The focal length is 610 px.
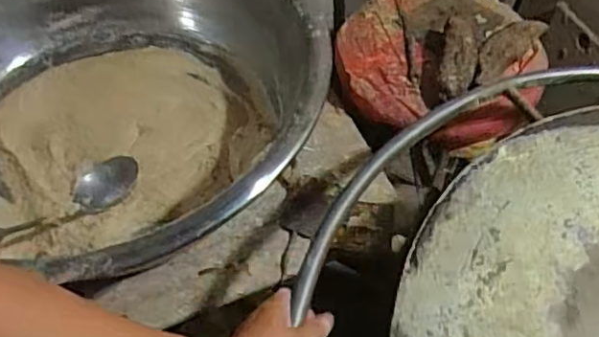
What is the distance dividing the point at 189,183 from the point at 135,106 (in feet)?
0.561

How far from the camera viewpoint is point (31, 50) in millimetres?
1003

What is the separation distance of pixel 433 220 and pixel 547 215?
113 mm

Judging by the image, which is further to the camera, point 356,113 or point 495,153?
point 356,113

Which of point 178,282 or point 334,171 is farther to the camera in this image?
point 334,171

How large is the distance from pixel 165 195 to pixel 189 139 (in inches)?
3.87

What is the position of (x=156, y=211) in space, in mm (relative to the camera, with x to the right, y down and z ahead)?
(-187, 55, 823)

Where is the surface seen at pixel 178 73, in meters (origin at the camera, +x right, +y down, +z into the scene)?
(-0.191, -0.153, 0.981)

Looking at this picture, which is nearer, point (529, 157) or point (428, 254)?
point (428, 254)

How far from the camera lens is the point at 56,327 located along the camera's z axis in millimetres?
416

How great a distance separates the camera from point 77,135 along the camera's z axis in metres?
0.898

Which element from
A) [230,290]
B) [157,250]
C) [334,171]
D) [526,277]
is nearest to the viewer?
[526,277]

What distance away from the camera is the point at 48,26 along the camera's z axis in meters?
1.014

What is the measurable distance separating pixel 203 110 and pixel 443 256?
0.481 m

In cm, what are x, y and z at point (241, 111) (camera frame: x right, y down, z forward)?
(-8.4, -8.6, 91.0)

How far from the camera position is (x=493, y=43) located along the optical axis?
0.888 meters

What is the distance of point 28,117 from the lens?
3.093ft

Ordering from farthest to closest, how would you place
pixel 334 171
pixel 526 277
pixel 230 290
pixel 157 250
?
pixel 334 171 → pixel 230 290 → pixel 157 250 → pixel 526 277

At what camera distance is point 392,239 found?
2.673ft

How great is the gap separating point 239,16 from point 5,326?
67.0 cm

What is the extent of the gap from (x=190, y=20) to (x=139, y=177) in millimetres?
314

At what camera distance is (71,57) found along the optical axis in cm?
103.0

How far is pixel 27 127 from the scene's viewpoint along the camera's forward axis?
0.924 m
